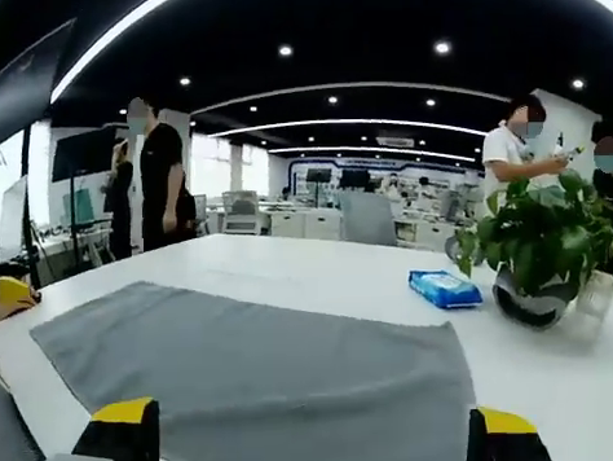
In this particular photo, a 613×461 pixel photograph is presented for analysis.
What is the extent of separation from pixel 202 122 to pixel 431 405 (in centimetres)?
592.7

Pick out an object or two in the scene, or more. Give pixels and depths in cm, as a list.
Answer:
- potted plant (537, 253): 34.6 cm
- blue wipes pack (442, 289): 48.8 cm

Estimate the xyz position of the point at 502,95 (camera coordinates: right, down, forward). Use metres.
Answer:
(2.872, -2.212, 2.969)

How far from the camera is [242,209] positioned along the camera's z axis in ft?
9.886

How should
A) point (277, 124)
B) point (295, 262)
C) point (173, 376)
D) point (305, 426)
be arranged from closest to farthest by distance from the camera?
point (305, 426)
point (173, 376)
point (295, 262)
point (277, 124)

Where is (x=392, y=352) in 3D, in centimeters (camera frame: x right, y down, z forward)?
(11.6, 16.0, 32.4)

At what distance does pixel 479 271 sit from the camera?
77.8cm

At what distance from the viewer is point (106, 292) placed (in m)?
0.513

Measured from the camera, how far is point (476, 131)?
4.514m

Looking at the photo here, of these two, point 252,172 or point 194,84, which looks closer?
point 194,84

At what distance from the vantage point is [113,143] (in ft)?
5.059

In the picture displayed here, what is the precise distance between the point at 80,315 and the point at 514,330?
0.818 metres

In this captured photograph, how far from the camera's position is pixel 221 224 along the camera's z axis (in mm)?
3083

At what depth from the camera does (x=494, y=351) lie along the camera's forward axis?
0.998 feet

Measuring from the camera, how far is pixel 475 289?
484 millimetres

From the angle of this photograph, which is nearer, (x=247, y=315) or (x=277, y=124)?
(x=247, y=315)

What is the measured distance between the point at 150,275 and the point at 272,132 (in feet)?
18.172

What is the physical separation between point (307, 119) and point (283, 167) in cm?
124.9
